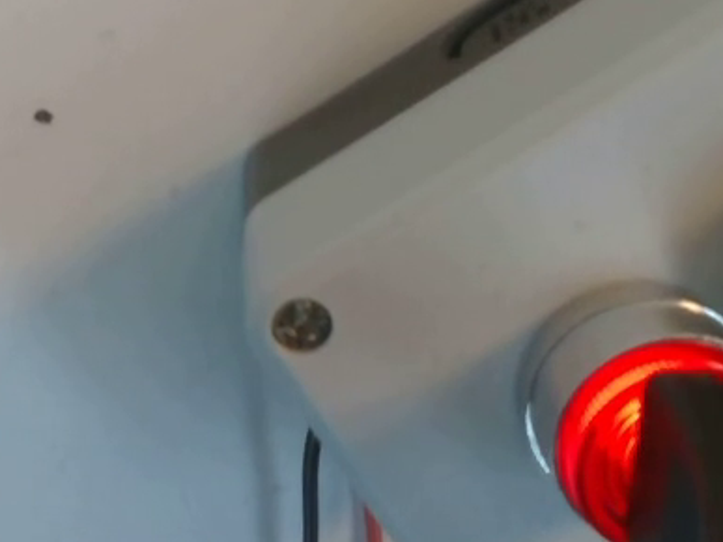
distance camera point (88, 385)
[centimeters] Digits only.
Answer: 22.6
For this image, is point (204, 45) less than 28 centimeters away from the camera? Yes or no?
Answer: Yes
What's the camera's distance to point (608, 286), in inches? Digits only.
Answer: 5.2
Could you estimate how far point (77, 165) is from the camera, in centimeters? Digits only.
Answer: 21.1
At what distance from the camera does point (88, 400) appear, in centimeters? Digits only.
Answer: 22.7
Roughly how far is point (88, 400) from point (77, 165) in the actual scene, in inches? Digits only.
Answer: 1.9
